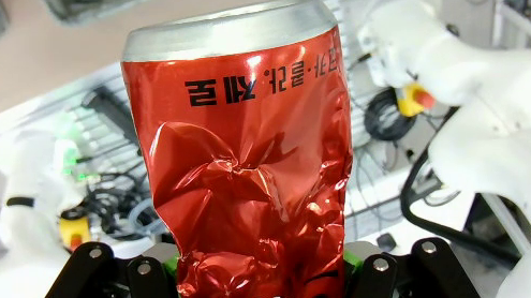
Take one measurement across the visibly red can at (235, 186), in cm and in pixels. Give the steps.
True size ≈ 5.3 cm
Endpoints: (155, 204), (351, 162)
Size in pixels = √((351 - 155)² + (204 - 162)²) = 200 px
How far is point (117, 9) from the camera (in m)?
0.434
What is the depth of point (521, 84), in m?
0.450
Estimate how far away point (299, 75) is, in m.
0.087
